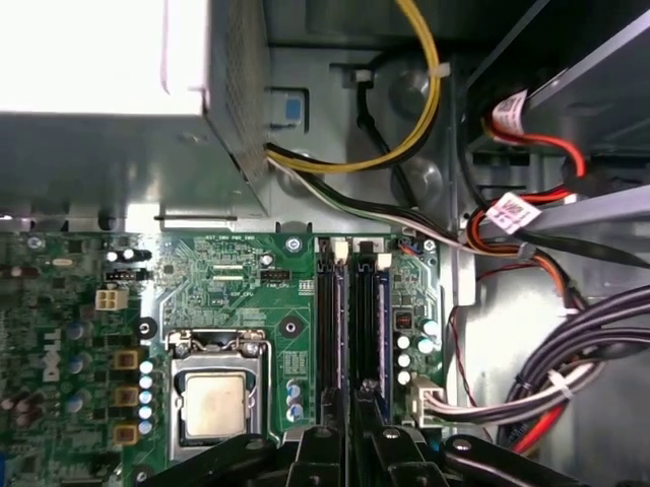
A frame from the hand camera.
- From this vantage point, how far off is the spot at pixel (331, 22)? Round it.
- 21 cm.
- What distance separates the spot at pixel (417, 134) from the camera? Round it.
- 17 cm.
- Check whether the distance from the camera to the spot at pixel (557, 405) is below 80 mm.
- No.
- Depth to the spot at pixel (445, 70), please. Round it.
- 15 cm.
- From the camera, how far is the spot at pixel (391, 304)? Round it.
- 20 cm.
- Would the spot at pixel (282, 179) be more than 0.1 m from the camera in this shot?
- Yes.
